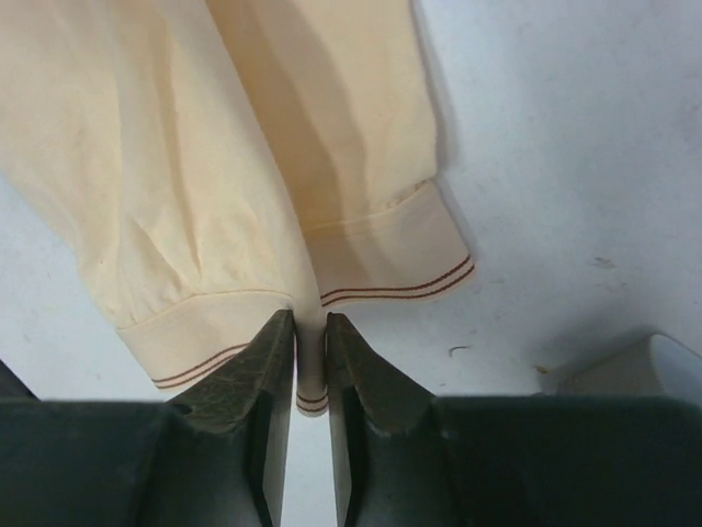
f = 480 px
Give me the depth of the spot at x=371, y=411. Answer in inches.
2.8 inches

Which sits closer to the camera, the spot at x=603, y=55 or the spot at x=386, y=357, in this frame?
the spot at x=603, y=55

Distance of the spot at x=155, y=160 relative to the spot at x=151, y=74? Answer in inches.
1.1 inches

camera-to-spot at x=7, y=339 minus camera-to-spot at x=155, y=160? Answer in inches.
5.5 inches

How far from the camera would you say the spot at x=151, y=74 is? Answer in inches.
5.8 inches

What's the range from the camera to the spot at x=204, y=206? Answer in inches.
6.6 inches

